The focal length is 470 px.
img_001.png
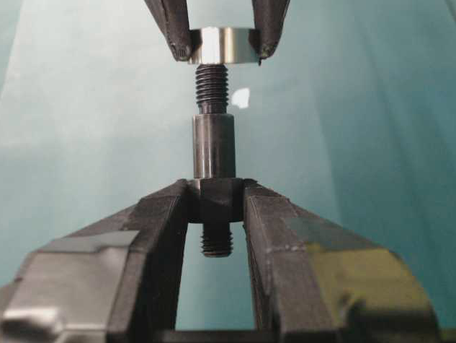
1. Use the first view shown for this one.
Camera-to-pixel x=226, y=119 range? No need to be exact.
Maybe 153 millimeters.
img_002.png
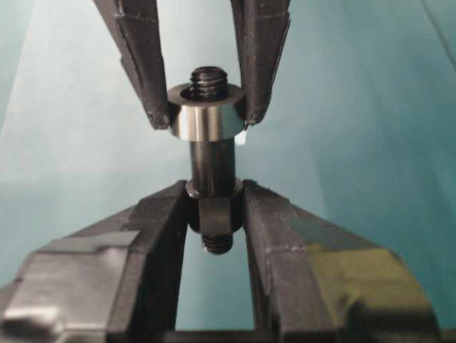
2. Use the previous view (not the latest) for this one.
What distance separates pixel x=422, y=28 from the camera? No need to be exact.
Its depth is about 293 millimeters.
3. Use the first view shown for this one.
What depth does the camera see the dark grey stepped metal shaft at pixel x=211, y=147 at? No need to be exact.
About 151 millimeters.
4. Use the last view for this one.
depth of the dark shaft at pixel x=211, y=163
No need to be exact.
It's about 142 millimeters away.
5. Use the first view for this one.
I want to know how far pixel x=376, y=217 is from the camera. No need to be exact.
Around 245 millimeters.
